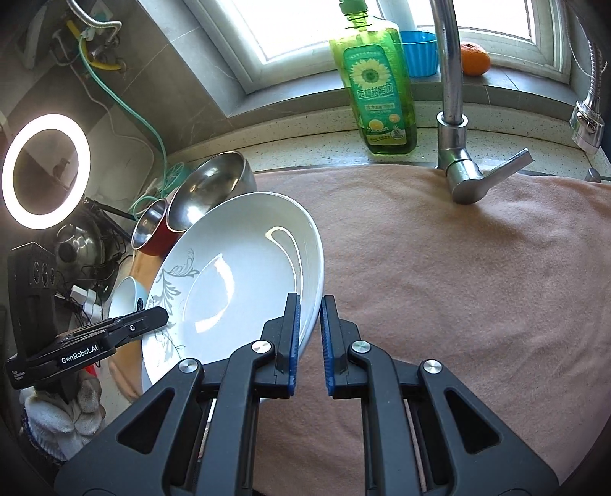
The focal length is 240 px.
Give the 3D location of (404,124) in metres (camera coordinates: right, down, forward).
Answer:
(0.135, -0.161, 0.275)

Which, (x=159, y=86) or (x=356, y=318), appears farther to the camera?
(x=159, y=86)

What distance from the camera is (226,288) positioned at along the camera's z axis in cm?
18.8

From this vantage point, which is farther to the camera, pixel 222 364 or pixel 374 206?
pixel 374 206

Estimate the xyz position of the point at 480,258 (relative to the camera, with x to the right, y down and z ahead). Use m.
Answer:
(0.168, 0.017, 0.183)

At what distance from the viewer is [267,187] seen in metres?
0.354

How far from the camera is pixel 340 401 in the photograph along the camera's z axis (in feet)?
0.573

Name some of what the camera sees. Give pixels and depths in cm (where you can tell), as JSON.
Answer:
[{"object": "faucet", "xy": [455, 115], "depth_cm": 18.1}, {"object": "pink cloth", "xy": [458, 286], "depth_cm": 18.1}, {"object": "orange", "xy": [474, 57]}, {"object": "blue cup", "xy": [418, 53], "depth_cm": 24.5}, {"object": "green soap bottle", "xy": [378, 88], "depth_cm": 23.8}, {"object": "ring light", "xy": [46, 172]}]

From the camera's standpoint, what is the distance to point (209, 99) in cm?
42.2

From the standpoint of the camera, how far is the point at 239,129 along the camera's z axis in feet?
1.600

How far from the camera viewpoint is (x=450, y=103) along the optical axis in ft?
0.567

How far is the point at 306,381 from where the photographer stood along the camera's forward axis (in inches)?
7.64

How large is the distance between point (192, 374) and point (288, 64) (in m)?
0.565

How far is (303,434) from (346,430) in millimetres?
42

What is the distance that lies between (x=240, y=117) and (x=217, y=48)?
0.673 ft

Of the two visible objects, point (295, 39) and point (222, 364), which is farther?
point (295, 39)

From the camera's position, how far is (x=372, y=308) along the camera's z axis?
206 mm

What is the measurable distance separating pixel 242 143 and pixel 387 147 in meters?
0.348
